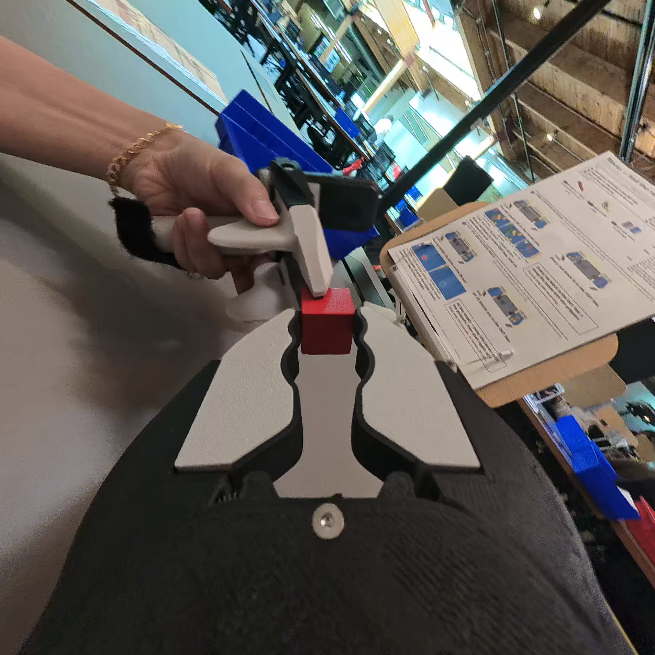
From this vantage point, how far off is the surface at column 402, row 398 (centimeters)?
about 8.0 cm

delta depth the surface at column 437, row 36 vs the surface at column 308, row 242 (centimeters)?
about 480.6 cm

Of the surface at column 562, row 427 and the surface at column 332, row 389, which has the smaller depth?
the surface at column 332, row 389

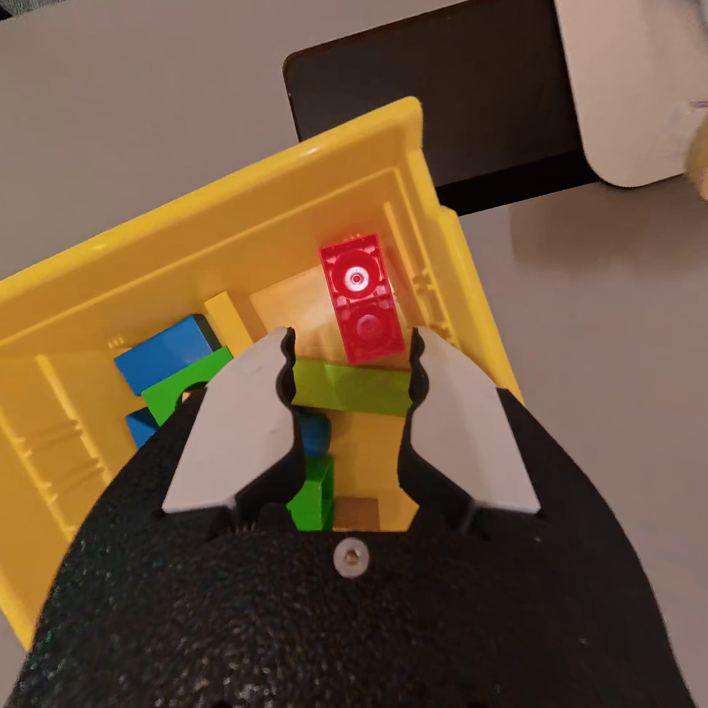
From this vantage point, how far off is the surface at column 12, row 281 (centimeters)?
about 9.9 cm

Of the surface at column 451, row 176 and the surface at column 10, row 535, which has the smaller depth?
the surface at column 10, row 535

